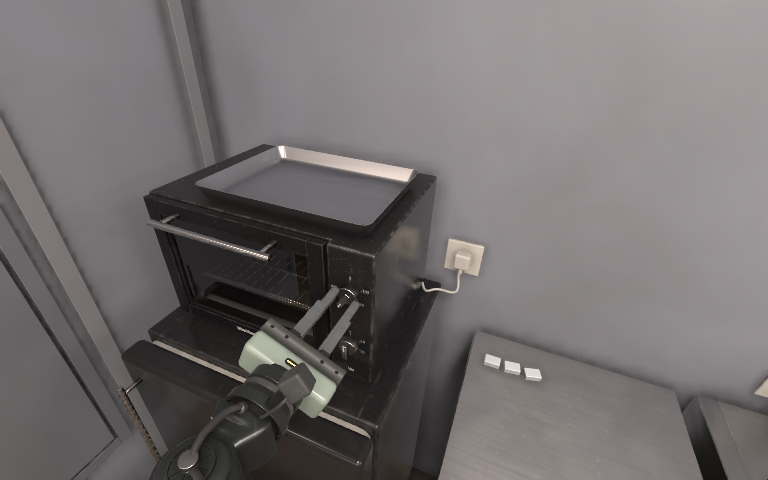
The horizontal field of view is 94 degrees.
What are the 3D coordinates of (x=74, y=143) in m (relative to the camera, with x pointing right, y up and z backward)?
(-0.574, 0.179, -0.668)

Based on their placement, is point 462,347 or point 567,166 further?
point 462,347

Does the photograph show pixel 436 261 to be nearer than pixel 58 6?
No

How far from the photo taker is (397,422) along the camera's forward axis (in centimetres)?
76.3

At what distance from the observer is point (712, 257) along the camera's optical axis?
0.659 m

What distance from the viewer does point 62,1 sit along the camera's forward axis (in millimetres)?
604

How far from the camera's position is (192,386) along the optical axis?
64.2 centimetres

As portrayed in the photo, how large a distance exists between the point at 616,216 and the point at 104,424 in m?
1.210

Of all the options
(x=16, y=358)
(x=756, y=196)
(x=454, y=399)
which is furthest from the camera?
(x=454, y=399)

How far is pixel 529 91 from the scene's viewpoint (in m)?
0.642

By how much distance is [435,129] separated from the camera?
73.9 centimetres

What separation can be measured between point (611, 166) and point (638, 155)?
0.042 meters

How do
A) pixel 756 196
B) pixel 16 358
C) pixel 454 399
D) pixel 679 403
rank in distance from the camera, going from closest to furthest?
1. pixel 756 196
2. pixel 16 358
3. pixel 679 403
4. pixel 454 399

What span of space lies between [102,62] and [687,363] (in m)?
1.330

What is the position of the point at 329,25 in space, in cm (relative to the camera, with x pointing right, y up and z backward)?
(-10.9, 42.8, -71.9)

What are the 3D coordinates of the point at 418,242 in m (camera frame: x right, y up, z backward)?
(0.070, -0.005, -0.727)

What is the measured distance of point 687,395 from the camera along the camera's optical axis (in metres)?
0.811

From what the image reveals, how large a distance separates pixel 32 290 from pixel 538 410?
1000 mm

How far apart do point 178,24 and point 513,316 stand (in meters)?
1.007

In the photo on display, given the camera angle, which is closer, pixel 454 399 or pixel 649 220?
pixel 649 220

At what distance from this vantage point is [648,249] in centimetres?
69.4

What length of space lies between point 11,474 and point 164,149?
27.74 inches

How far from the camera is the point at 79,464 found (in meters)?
0.812
